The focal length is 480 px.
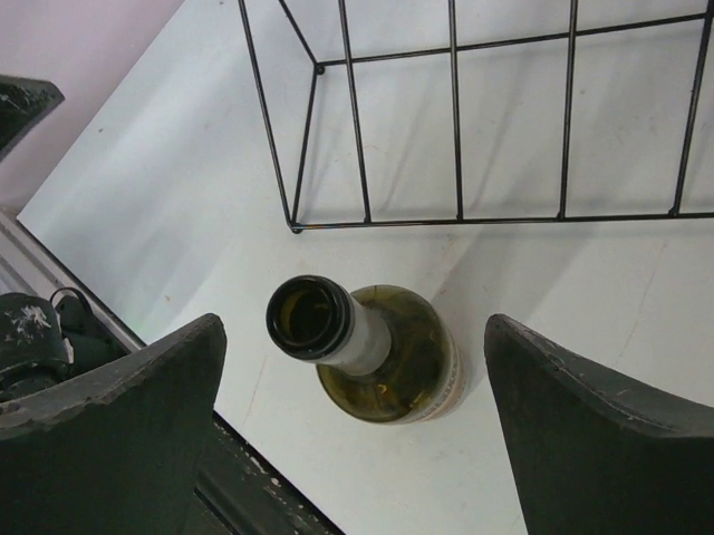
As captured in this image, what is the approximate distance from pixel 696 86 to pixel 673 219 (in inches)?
5.10

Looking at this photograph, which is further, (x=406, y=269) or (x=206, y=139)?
(x=206, y=139)

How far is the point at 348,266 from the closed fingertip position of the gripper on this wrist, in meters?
0.324

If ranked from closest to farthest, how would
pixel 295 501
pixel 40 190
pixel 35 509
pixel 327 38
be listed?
pixel 35 509 < pixel 295 501 < pixel 327 38 < pixel 40 190

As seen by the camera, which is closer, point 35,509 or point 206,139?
point 35,509

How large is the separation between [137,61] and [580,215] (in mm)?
591

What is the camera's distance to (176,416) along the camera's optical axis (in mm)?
112

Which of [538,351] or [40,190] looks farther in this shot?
[40,190]

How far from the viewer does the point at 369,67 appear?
53.4 centimetres

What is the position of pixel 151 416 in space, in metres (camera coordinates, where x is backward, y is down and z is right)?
(-0.099, 0.031, -0.043)

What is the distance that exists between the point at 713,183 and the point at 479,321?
8.97 inches

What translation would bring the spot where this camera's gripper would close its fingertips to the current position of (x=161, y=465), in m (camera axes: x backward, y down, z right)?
(0.047, 0.025, -0.041)

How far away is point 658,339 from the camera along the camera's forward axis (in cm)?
38.1

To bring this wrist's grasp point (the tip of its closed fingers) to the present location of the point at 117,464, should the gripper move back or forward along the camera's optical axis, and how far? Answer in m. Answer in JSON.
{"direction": "back", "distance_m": 0.064}

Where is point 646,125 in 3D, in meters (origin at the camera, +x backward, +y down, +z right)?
(-0.432, -0.129, 0.262)

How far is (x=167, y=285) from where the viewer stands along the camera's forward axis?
526mm

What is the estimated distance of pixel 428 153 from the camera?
48.4 cm

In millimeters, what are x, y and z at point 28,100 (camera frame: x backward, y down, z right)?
(-268, -94, -186)

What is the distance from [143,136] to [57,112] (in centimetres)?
14.6

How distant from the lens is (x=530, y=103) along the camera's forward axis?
0.469m

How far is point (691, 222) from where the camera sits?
39.9 centimetres

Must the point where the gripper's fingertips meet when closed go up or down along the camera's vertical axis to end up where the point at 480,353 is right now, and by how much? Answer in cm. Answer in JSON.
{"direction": "down", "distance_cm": 5.7}

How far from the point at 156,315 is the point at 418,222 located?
29.9 cm

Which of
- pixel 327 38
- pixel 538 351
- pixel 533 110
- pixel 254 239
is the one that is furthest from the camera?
pixel 327 38

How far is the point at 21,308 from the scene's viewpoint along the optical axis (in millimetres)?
405

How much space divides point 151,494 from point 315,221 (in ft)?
1.347

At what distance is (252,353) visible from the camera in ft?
1.559
